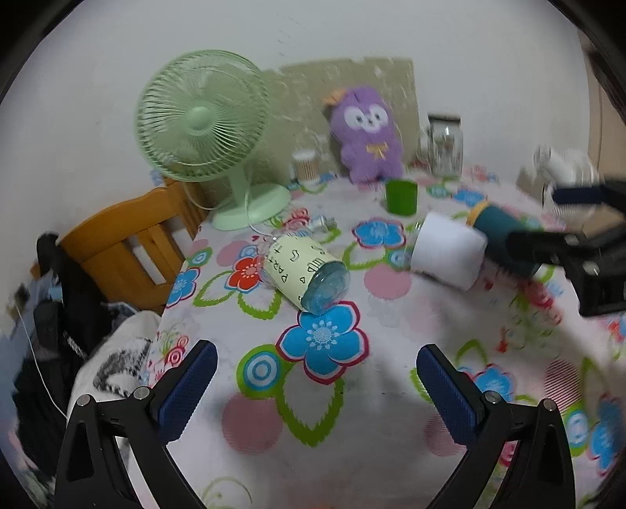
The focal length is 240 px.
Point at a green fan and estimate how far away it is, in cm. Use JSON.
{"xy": [200, 122], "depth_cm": 25.5}
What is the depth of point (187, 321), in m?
0.269
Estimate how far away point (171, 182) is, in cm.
45.3
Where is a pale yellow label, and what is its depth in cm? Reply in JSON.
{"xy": [294, 259], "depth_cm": 21.7}
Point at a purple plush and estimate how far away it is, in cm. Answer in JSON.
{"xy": [362, 121], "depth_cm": 40.4}
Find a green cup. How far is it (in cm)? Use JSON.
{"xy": [401, 193], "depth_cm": 32.8}
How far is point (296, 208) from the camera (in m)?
0.436
